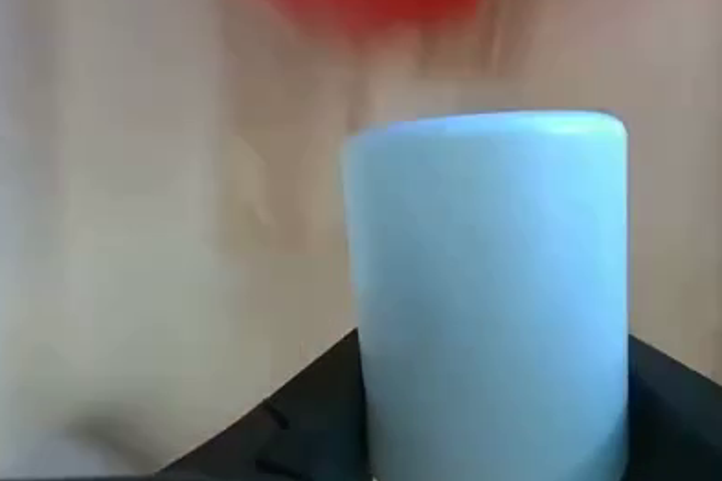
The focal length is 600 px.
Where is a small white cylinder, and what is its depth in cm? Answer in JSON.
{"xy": [485, 305], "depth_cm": 7.1}
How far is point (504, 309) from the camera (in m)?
0.071
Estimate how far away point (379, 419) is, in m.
0.081
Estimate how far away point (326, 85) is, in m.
0.147
